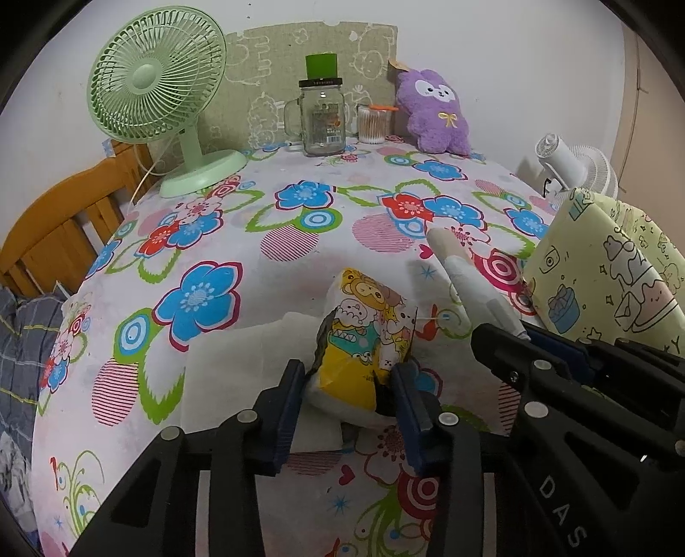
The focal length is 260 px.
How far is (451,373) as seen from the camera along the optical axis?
144 millimetres

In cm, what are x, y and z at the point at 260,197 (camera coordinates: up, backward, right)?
(12.7, -30.1, -10.6)

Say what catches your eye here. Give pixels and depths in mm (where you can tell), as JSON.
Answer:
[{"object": "flowered tablecloth", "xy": [257, 265], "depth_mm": 213}, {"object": "white folded tissue", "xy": [240, 364], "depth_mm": 125}, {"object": "yellow cartoon-print tissue pack", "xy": [363, 330], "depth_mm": 121}, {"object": "cotton swab tub", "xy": [371, 124], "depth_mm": 427}, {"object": "purple plush", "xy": [435, 111], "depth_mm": 381}, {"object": "glass jar", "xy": [322, 119]}]

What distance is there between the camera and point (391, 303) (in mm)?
143

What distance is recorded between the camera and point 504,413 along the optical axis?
0.123 m

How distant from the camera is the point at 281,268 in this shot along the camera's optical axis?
0.209 m

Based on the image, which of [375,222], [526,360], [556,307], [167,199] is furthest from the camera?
[167,199]

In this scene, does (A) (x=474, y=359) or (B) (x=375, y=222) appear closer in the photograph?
(A) (x=474, y=359)

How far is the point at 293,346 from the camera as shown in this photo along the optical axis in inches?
5.12

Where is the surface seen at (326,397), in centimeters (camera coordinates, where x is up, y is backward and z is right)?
(-4.0, -10.1, -0.7)

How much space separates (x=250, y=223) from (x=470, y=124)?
2.050 ft

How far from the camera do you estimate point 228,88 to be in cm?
36.4

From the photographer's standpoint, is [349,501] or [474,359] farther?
[474,359]

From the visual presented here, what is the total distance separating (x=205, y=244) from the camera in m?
0.240

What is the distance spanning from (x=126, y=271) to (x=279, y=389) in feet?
0.863

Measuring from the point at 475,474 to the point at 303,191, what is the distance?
12.76 inches

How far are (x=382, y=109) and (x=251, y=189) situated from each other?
0.285 metres

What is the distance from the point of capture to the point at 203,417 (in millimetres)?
107
